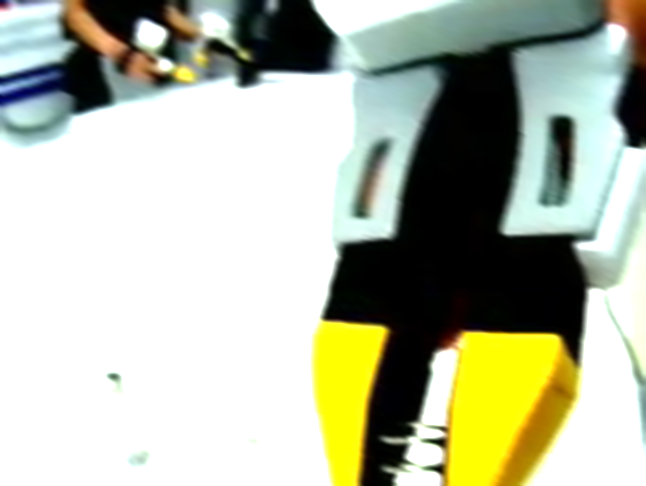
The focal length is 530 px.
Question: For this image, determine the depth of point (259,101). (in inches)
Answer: 50 inches

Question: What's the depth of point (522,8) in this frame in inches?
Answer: 5 inches

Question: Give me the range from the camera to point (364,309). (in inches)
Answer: 5 inches

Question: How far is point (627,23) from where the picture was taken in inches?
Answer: 5 inches

